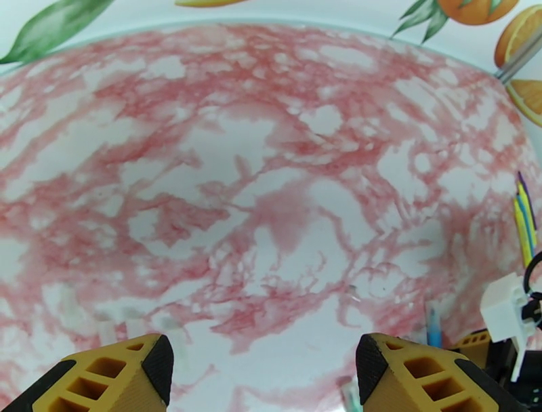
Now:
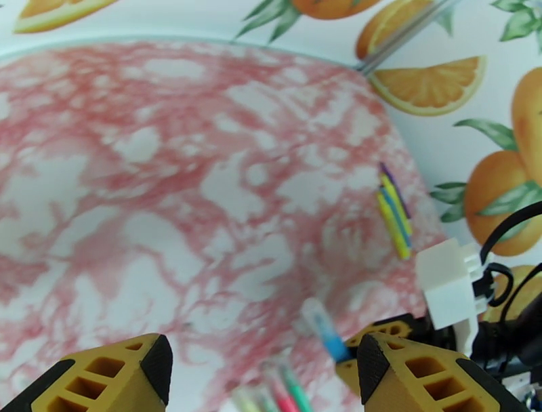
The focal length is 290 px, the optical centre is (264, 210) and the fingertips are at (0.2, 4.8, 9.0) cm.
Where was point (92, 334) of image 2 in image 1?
[260, 282]
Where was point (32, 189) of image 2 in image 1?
[216, 143]
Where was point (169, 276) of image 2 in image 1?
[344, 240]
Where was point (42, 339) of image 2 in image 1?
[204, 281]
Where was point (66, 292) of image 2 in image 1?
[242, 240]
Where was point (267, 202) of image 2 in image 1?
[430, 190]
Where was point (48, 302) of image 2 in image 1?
[220, 247]
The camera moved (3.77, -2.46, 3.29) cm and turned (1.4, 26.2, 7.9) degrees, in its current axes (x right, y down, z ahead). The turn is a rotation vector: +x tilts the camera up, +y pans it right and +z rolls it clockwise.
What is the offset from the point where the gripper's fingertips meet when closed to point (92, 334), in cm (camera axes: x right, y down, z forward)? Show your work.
Match in image 1: (260, 282)
Lens distortion: too large to triangulate
Depth ≈ 17.7 cm
Right of the camera ≈ -13.5 cm
Down from the camera ≈ 9.7 cm
Offset = (right, down, depth) − fingertips = (-13.5, 9.7, 17.7) − (0.2, 4.8, 9.0) = (-13.7, 4.9, 8.7) cm
Between the fingers? no
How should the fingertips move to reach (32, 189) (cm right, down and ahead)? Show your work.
Match in image 1: (216, 143)
Lens distortion: too large to triangulate
Depth ≈ 18.5 cm
Right of the camera ≈ -20.3 cm
Down from the camera ≈ -1.8 cm
Offset = (right, down, depth) − fingertips = (-20.3, -1.8, 18.5) − (0.2, 4.8, 9.0) = (-20.5, -6.6, 9.5) cm
Between the fingers? no
